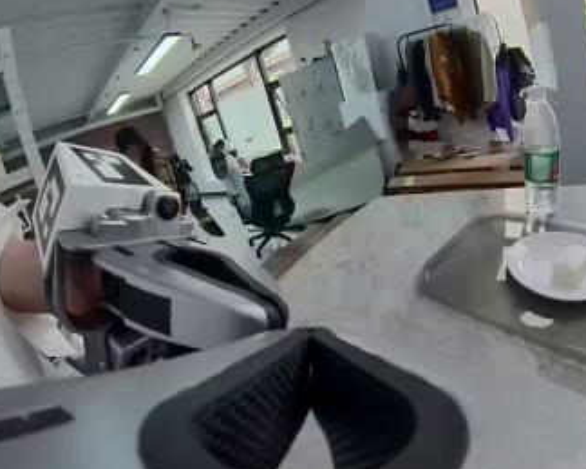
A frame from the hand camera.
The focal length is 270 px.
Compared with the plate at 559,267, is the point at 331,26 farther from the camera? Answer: Yes.
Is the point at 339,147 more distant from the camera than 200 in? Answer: No.
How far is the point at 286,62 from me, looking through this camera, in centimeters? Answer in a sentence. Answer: In this image, the depth of the point at 286,62 is roughly 369.4 cm.
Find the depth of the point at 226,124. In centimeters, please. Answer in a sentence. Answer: From the lens, the point at 226,124 is about 503.5 cm away.
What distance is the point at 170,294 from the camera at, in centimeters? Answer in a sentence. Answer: The distance from the camera to the point at 170,294 is 12.6 cm.
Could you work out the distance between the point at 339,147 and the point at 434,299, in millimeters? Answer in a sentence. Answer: distance from the point at 339,147 to the point at 434,299 is roughly 2931 mm
